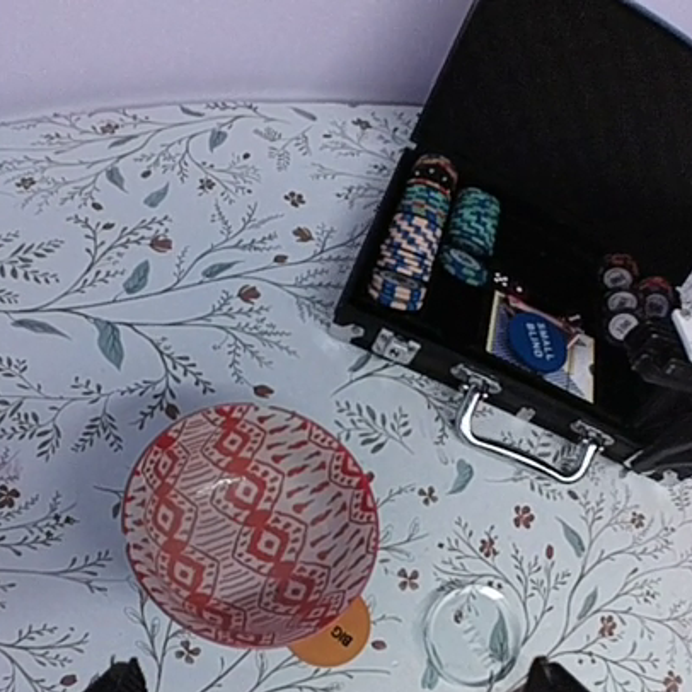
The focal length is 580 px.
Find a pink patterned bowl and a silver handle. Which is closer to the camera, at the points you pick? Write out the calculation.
Pink patterned bowl: at (249, 510), depth ≈ 30.2 cm
Silver handle: at (472, 396), depth ≈ 38.1 cm
Comparison: 30.2 < 38.1
Answer: pink patterned bowl
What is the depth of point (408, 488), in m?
0.346
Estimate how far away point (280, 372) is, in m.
0.361
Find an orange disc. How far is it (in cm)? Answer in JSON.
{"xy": [333, 646], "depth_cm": 28.5}
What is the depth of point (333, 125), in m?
0.507
